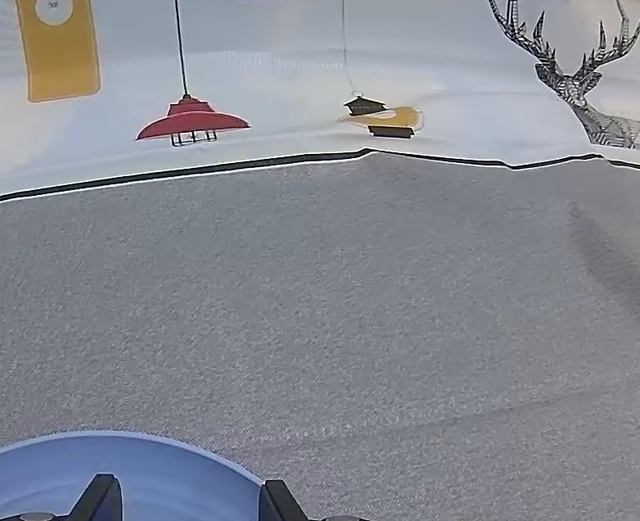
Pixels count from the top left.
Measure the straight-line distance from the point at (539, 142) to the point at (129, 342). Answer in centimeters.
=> The estimated distance from the point at (129, 342) to the point at (539, 142) is 37.0 cm.
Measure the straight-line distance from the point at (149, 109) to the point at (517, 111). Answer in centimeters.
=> The estimated distance from the point at (517, 111) to the point at (149, 109) is 31.3 cm.
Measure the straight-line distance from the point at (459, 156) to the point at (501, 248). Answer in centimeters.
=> The estimated distance from the point at (501, 248) to the point at (459, 156) is 9.8 cm.
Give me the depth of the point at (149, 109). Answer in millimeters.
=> The point at (149, 109) lies at roughly 459 mm from the camera.
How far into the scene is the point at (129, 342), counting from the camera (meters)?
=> The estimated depth of the point at (129, 342) from the camera is 0.300 m.
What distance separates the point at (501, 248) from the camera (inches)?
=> Looking through the camera, the point at (501, 248) is about 14.9 in away.
